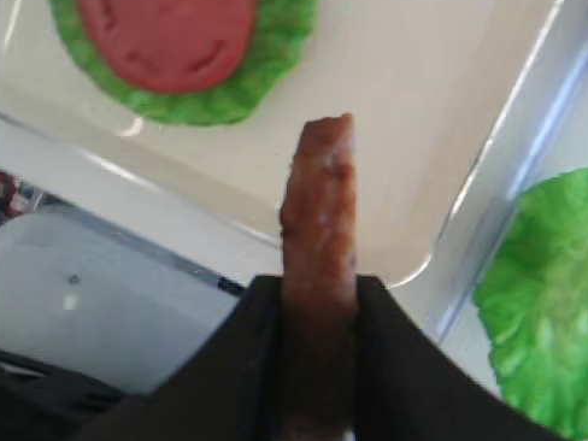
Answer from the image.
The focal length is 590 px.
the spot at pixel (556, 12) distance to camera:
252 millimeters.
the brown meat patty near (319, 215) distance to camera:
104 millimeters.
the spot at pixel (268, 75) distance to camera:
260 millimeters.
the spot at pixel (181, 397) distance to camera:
76 millimeters.
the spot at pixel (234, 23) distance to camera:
251 millimeters.
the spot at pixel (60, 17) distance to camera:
271 millimeters.
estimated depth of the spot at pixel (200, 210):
294 millimeters.
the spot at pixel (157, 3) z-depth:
257 millimeters.
